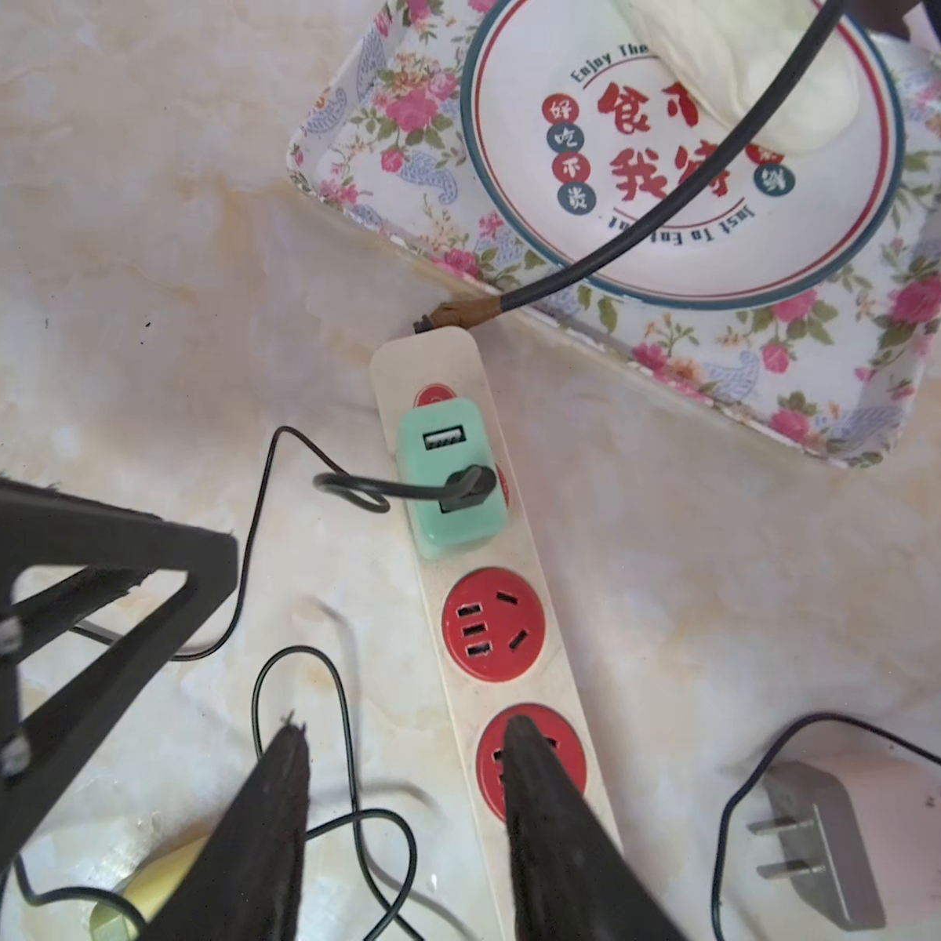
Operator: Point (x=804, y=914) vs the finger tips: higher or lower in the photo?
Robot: Point (x=804, y=914) is lower in the photo.
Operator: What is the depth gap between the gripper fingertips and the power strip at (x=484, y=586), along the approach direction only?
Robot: About 9.1 cm along the axis.
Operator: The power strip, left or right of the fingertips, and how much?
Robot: Roughly 2.8 cm to the right.
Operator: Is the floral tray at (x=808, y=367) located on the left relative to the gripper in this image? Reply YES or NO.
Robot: NO
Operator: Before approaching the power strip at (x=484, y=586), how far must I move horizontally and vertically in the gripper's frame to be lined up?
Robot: You'd move 2.8 cm to the right and 4.0 cm down.
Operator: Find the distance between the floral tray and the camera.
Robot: Looks like 24.1 cm.
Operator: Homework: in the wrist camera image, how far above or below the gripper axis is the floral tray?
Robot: 1.3 cm up in the wrist view.
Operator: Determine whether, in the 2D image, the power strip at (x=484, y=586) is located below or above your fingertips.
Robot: In the 2D image, the power strip at (x=484, y=586) is above the fingertips.
